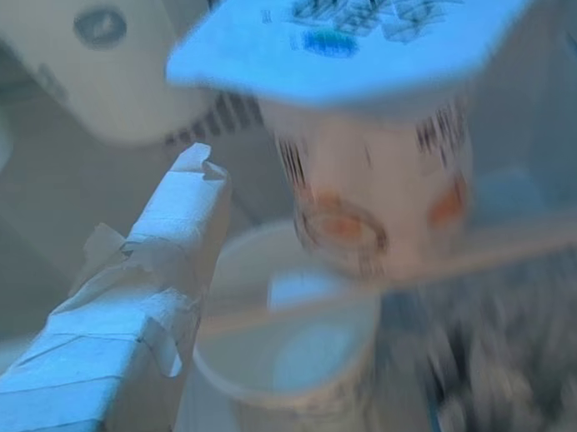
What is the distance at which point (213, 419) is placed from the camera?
28.5cm

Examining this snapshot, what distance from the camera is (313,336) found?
20.2cm

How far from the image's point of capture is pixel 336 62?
110mm

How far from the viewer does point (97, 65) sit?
0.560ft

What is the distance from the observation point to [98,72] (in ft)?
0.568

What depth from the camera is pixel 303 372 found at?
201 mm

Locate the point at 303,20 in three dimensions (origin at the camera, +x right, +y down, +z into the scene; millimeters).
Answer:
(4, -44, 123)

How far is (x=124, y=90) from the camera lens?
180 mm

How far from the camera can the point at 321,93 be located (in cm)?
10.3

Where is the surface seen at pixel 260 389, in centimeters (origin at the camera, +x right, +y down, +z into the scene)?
(-1.0, 6.4, 20.4)

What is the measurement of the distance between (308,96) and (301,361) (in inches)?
4.87

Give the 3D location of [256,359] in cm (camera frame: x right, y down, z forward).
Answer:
(-1.1, 5.3, 20.5)

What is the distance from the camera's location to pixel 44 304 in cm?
32.6
